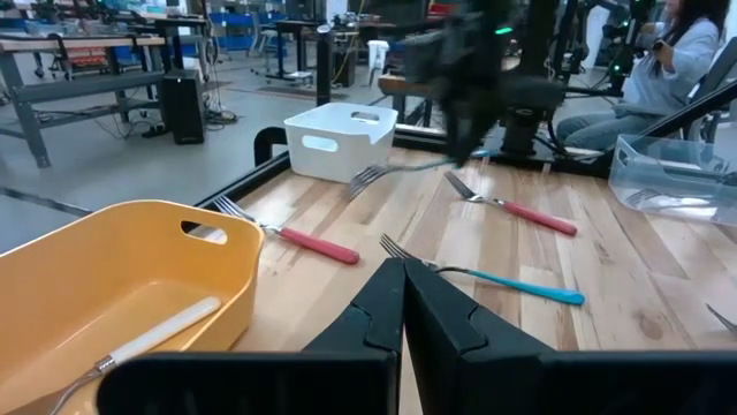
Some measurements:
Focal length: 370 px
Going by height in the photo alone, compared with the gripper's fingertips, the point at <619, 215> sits higher.
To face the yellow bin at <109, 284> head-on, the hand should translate 224 millimeters to the left and 103 millimeters down.
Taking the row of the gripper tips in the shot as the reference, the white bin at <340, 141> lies above it.
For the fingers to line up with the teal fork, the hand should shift 100 millimeters to the right.
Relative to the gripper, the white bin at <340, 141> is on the left.
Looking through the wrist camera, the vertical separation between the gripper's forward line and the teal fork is 133 millimeters down.
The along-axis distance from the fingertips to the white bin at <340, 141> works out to 441 millimeters.
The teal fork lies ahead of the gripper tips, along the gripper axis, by 229 millimeters.
